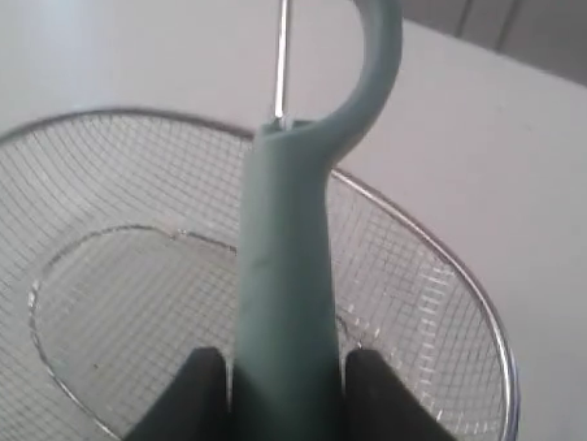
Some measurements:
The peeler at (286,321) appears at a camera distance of 11 cm.
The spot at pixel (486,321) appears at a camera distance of 30 cm.
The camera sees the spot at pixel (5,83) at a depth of 46 cm.
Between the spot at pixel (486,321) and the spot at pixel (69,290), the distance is 22 cm.
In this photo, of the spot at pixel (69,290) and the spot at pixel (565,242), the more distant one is the spot at pixel (565,242).
